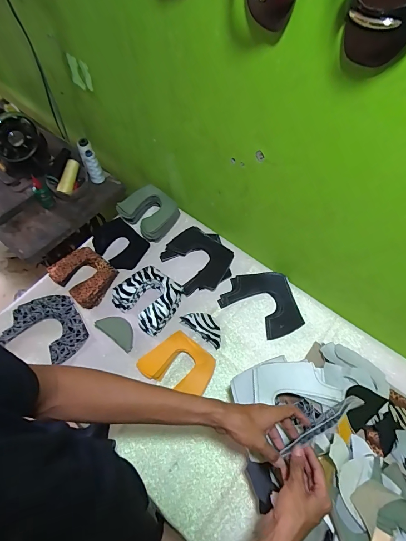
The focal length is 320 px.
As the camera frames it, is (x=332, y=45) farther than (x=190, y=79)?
No

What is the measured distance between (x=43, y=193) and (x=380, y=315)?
0.946 metres

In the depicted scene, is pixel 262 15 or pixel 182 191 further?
pixel 182 191

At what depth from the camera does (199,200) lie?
35.76 inches

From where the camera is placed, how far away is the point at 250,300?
84.8 centimetres

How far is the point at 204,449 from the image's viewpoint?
2.229 ft

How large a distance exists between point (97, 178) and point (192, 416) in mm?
817

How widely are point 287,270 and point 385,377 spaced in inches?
13.58

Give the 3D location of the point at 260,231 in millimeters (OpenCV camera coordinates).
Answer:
(149, -102, 830)

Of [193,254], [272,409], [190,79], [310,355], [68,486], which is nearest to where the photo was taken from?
[68,486]

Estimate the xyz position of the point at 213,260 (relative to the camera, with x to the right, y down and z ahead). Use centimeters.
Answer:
(2.9, -2.9, 89.8)

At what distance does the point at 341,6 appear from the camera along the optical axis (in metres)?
0.373

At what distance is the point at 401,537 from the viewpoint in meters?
0.526

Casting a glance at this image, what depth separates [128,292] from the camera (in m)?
0.809

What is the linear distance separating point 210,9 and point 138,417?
2.050 feet

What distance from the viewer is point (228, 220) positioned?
87.2 centimetres

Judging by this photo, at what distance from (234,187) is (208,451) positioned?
593 millimetres

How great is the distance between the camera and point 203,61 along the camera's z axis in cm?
61.3

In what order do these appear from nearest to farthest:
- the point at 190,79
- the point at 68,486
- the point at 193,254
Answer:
the point at 68,486, the point at 190,79, the point at 193,254

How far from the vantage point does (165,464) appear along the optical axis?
2.186 ft

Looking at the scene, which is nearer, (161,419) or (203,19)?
(161,419)

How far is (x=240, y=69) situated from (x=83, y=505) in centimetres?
64.9

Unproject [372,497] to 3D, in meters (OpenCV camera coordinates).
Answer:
(0.287, 0.385, 0.538)
